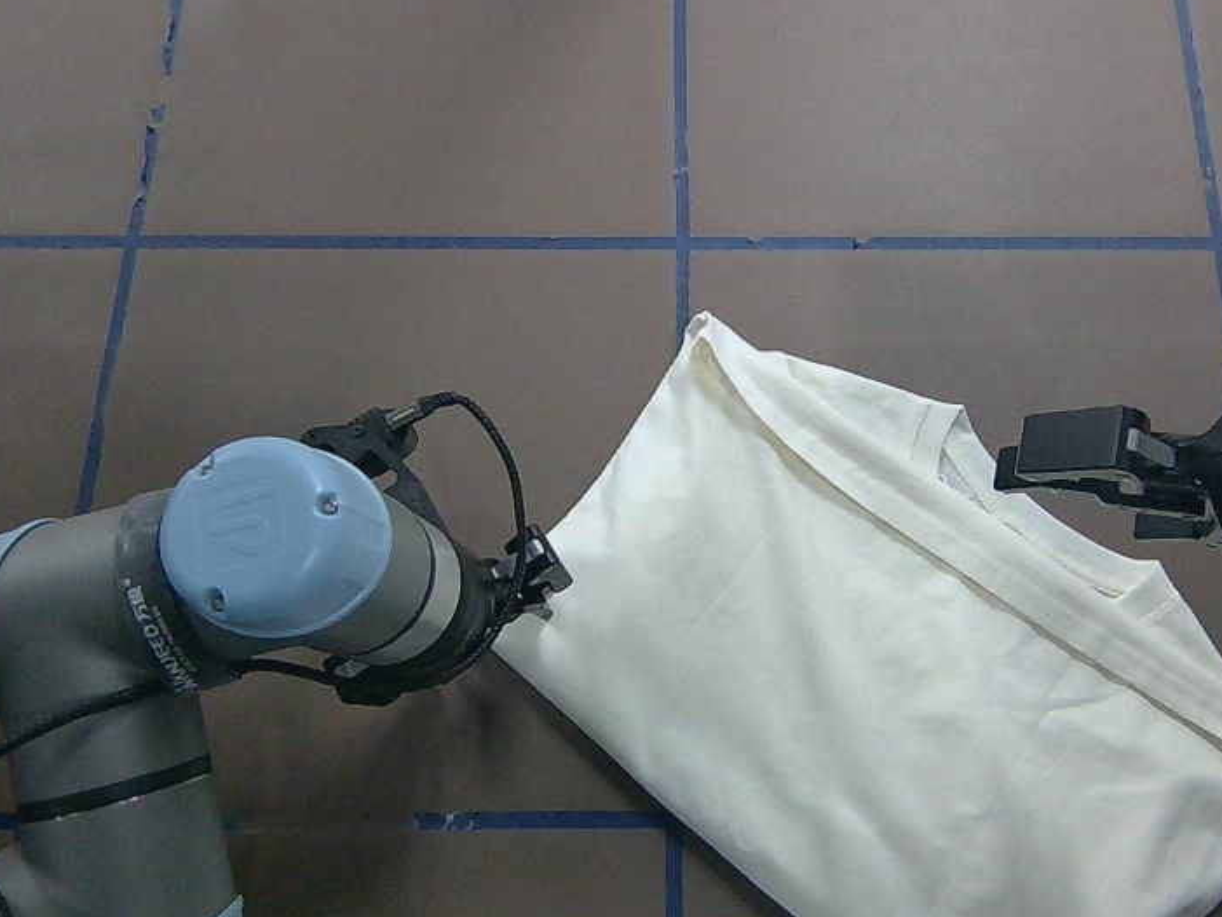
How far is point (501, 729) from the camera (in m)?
0.775
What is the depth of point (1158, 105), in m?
0.942
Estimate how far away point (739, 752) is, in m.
0.760
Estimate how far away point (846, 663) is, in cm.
78.0
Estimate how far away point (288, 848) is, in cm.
74.7
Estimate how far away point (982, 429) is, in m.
0.847
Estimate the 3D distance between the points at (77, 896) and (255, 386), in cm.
43.9
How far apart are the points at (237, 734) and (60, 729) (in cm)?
30.8
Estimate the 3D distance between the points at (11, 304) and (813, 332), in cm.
57.6
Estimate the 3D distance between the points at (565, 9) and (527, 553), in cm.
49.2
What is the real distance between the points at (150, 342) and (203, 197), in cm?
11.9
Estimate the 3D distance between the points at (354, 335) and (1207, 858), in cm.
65.1
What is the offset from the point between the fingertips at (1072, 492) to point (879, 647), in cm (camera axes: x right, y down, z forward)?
-7.2, 11.5, 17.8
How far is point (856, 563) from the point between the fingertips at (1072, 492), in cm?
22.6
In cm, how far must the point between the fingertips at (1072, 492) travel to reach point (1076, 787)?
24.6
